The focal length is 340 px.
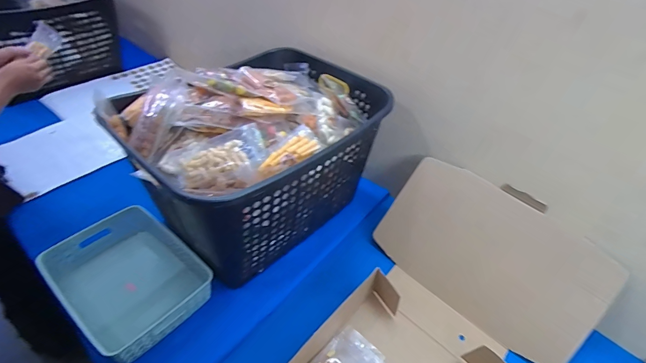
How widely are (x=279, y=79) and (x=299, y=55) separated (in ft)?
0.78

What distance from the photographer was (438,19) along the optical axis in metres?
0.76

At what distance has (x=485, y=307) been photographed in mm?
805

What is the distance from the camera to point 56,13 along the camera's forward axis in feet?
3.76

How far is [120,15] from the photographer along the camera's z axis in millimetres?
1641

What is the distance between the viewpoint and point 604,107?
61.1cm

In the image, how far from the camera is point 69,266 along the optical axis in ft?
2.53

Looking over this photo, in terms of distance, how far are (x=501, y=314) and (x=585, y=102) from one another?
1.595ft

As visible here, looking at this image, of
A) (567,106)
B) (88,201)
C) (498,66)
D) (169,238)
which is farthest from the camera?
(88,201)

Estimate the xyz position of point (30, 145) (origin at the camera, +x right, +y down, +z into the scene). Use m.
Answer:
(-0.934, -0.116, 1.090)

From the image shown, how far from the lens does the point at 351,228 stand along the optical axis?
938 millimetres

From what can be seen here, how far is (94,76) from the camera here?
133.5 centimetres

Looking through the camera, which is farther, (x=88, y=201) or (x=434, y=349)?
(x=88, y=201)

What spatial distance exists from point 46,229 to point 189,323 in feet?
1.84

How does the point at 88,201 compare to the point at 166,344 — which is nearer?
the point at 166,344

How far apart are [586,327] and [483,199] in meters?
0.32

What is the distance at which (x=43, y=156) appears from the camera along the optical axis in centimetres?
110.3

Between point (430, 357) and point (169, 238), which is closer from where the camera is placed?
point (430, 357)

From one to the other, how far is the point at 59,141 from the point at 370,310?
3.775 ft

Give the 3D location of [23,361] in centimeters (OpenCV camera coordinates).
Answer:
(-112.9, 67.9, 128.7)

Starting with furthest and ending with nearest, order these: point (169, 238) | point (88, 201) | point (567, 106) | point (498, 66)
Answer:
point (88, 201)
point (169, 238)
point (498, 66)
point (567, 106)

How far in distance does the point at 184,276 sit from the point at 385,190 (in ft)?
1.98

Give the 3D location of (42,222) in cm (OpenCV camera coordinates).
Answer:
(-77.3, 11.3, 94.2)
